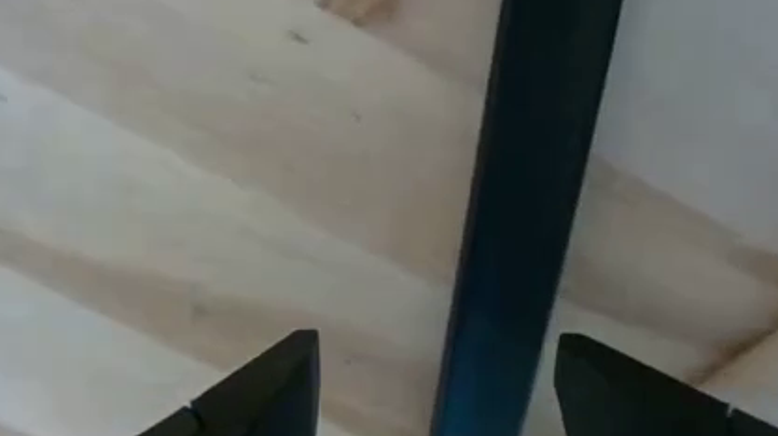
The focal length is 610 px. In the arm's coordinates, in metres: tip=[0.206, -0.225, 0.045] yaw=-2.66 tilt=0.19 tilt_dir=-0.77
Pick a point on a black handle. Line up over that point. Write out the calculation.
Black handle: at (519, 265)
Going straight down, the gripper lands at: (437, 303)
Gap right in the picture ≈ 0.018 m
Gap up in the picture ≈ 0.011 m
Picture right, in the arm's axes = (cos(yaw), sin(yaw)) = (cos(-2.66), sin(-2.66)) = (-0.886, -0.463)
Picture up, in the arm's axes = (-sin(yaw), cos(yaw)) = (0.463, -0.886)
Move = gap right × picture right + gap up × picture up = 0.018 × (-0.886, -0.463) + 0.011 × (0.463, -0.886) = (-0.011, -0.018) m
Goal = tip + move = (0.206, -0.225) + (-0.011, -0.018) = (0.195, -0.243) m
Distance to move = √((-0.011)² + (-0.018)²) = 0.021 m
Lined up to begin with (within 0.02 m)? 0.021 ≥ 0.02, so no
